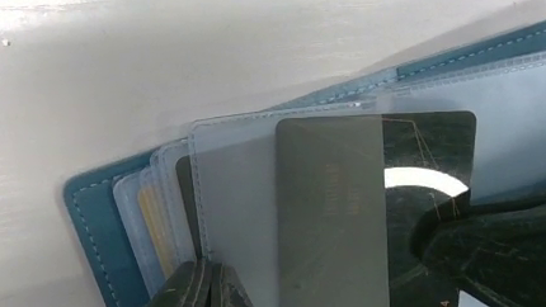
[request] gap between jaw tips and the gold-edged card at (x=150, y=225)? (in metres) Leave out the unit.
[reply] 0.021
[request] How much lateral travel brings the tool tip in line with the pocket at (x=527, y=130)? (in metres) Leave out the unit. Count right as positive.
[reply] 0.093
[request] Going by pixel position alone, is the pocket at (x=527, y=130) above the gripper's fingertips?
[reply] yes
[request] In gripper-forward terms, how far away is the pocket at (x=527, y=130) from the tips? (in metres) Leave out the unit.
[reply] 0.041
